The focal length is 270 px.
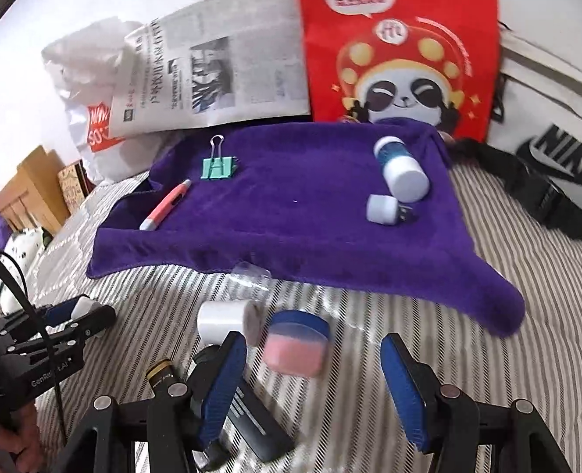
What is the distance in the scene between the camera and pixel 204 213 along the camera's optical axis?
26.7 cm

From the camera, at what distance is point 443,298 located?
15.2 centimetres

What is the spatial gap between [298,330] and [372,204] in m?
0.118

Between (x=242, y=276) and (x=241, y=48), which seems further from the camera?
(x=241, y=48)

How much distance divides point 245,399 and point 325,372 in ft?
0.159

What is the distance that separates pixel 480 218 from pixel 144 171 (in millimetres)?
486

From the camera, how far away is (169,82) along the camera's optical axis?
1.003 ft

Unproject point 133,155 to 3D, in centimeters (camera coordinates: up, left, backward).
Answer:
(13.8, 25.6, -37.2)

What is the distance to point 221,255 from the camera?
0.624ft

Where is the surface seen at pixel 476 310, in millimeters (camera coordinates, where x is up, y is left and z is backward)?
(-45, -118, -138)

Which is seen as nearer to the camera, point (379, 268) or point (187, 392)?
point (187, 392)

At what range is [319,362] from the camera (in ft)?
0.441

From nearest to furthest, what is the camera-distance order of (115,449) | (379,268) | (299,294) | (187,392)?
(115,449) < (187,392) < (379,268) < (299,294)

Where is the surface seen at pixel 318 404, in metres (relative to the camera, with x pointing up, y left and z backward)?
(-0.092, -0.014, -0.127)

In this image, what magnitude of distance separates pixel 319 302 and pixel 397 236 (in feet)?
0.271

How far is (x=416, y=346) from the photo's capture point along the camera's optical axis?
0.457ft

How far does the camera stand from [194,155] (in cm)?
35.4

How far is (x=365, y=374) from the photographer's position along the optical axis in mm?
135

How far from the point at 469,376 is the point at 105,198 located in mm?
527

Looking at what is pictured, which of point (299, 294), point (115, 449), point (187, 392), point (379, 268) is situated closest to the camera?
point (115, 449)

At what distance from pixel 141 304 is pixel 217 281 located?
76mm

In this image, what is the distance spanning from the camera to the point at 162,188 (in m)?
0.293

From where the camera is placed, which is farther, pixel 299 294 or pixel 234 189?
pixel 234 189
